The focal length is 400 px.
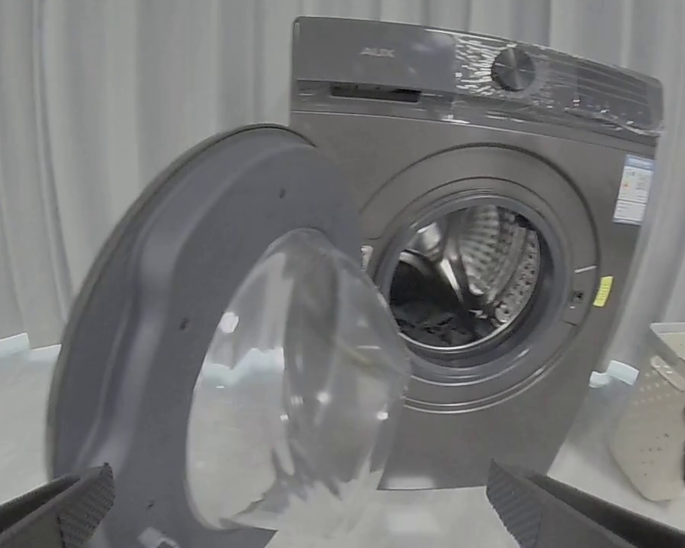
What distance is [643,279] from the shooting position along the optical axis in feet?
3.636

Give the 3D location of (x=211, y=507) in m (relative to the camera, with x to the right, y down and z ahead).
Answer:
(-0.096, 0.179, 0.266)

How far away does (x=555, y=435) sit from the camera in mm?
762

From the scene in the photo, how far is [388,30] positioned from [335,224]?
0.925ft

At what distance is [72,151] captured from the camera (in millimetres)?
840

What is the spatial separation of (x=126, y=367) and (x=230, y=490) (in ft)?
0.438

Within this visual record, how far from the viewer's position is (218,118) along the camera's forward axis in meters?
0.836

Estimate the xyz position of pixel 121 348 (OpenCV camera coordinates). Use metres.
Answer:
(-0.119, 0.041, 0.193)

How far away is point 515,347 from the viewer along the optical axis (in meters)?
0.674

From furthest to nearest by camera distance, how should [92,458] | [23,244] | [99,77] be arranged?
1. [23,244]
2. [99,77]
3. [92,458]

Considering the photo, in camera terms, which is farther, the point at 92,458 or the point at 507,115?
the point at 507,115

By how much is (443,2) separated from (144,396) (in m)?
1.082

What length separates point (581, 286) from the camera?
2.090 ft

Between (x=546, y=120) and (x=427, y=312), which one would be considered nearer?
(x=546, y=120)

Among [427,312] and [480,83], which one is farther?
[427,312]

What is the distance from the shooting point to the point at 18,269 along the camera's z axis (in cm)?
93.5

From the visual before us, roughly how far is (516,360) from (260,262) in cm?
56.6

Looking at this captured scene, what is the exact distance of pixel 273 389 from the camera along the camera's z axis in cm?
25.7

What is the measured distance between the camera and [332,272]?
1.170ft

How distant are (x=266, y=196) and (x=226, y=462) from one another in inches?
7.51

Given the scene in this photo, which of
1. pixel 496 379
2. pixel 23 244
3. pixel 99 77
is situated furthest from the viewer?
pixel 23 244

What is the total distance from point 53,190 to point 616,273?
127.4 cm

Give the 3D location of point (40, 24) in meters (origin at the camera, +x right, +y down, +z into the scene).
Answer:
(-0.724, -0.625, 0.703)
